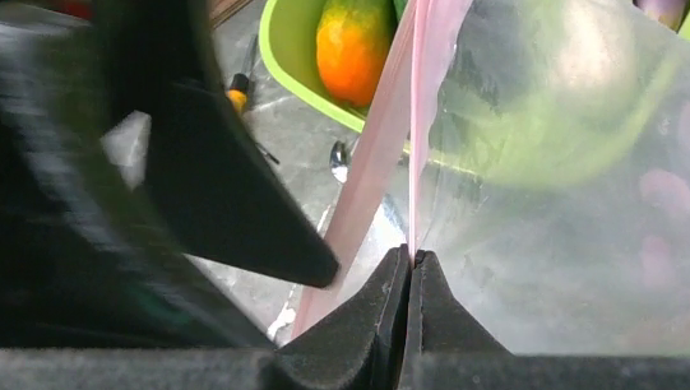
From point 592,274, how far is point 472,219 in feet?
0.271

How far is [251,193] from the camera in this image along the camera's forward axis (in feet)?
0.684

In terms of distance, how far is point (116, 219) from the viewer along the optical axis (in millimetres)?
127

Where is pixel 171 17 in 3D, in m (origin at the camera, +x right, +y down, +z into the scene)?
(-0.054, -0.057, 0.186)

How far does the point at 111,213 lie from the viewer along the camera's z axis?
0.126 metres

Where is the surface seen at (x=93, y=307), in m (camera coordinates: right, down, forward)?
(-0.059, 0.027, 0.144)

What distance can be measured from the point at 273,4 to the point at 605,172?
0.848ft

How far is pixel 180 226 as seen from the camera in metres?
0.216

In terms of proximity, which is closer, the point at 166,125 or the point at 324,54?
the point at 166,125

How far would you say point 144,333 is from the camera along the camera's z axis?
147 millimetres

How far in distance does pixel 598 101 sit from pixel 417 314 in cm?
28.7

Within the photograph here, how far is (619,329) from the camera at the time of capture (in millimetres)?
314

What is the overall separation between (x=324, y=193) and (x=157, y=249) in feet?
0.994

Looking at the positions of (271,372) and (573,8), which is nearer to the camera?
(271,372)

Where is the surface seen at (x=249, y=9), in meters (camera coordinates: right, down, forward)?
(-0.086, -0.172, 0.531)

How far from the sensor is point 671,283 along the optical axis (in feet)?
1.001

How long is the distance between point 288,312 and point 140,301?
0.938ft

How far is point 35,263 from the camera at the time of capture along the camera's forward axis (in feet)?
0.451

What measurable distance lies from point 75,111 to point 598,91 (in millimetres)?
301

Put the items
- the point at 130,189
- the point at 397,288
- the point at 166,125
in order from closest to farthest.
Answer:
1. the point at 397,288
2. the point at 130,189
3. the point at 166,125

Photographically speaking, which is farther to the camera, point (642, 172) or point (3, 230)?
point (642, 172)

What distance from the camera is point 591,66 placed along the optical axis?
32.6 centimetres

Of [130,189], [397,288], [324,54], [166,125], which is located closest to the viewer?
[397,288]
